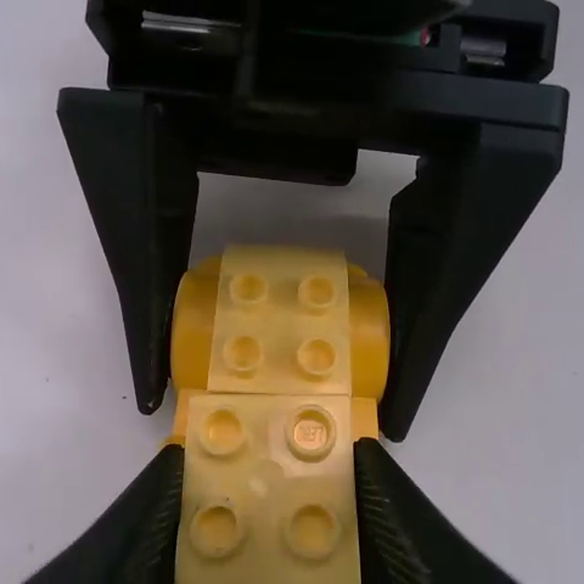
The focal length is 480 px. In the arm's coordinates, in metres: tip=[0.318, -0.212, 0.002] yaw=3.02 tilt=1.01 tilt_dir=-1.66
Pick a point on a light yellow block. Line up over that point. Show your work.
Light yellow block: pixel (269, 511)
Spot straight below the gripper: (269, 469)
Gap right in the image ≈ 0.000 m
Gap up in the image ≈ -0.009 m
Image right, in the arm's axes = (cos(yaw), sin(yaw)) = (cos(3.02), sin(3.02)) = (-0.993, 0.121)
Image up, in the arm's axes = (-sin(yaw), cos(yaw)) = (-0.121, -0.993)
Move = gap right * image right + gap up * image up = 0.000 * (-0.993, 0.121) + (-0.009) * (-0.121, -0.993) = (0.001, 0.009) m
Target = tip + move = (0.318, -0.212) + (0.001, 0.009) = (0.319, -0.203) m
Distance to move = sqrt(0.001^2 + 0.009^2) = 0.009 m
Lined up to begin with (within 0.02 m)? 0.009 < 0.02, so yes
